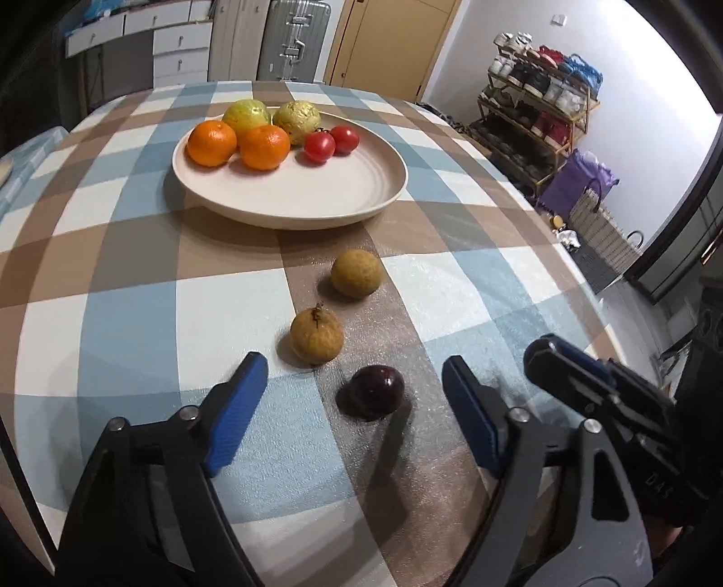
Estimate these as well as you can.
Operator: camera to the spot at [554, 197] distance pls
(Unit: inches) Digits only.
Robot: 45.0
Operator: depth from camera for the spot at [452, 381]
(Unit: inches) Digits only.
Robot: 4.1
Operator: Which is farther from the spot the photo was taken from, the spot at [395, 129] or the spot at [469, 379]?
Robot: spot at [395, 129]
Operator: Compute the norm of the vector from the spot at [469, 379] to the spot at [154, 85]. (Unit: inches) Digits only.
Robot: 78.8
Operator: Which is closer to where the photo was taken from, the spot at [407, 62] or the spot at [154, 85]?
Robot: spot at [154, 85]
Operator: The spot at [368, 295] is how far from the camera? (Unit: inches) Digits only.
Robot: 7.1
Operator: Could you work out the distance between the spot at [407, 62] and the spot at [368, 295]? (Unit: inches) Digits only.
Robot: 108.3
